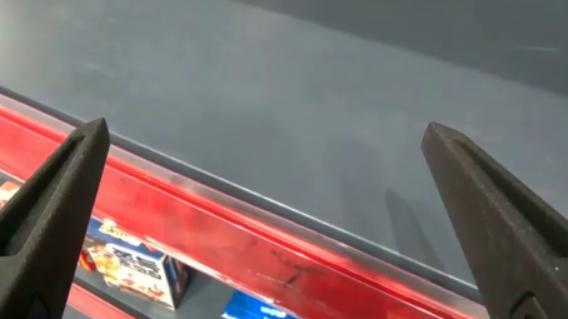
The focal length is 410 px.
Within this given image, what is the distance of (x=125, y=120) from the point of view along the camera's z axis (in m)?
0.226

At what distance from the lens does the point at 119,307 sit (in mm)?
519

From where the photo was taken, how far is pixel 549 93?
27.3 centimetres

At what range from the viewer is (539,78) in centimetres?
28.1

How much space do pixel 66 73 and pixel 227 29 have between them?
11.2 cm

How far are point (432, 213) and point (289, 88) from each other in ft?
0.353

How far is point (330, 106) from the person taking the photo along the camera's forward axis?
246mm

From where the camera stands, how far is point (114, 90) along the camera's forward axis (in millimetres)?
238

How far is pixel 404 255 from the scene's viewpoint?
19.4 centimetres

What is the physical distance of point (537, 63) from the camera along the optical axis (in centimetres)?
29.0

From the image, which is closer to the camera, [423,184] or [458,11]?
[423,184]

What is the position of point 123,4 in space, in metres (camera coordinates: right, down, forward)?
(-0.121, -0.117, 0.293)

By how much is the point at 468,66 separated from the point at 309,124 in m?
0.123

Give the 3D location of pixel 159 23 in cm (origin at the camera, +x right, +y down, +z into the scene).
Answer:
(-8.9, -9.8, 28.1)

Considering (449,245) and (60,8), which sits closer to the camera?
(449,245)

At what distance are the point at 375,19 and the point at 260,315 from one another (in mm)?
290

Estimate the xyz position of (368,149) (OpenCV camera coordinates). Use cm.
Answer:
(4.5, -0.6, 22.9)

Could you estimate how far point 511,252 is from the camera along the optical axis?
91 millimetres

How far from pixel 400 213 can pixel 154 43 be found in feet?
0.618

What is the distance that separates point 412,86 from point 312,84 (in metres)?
0.063
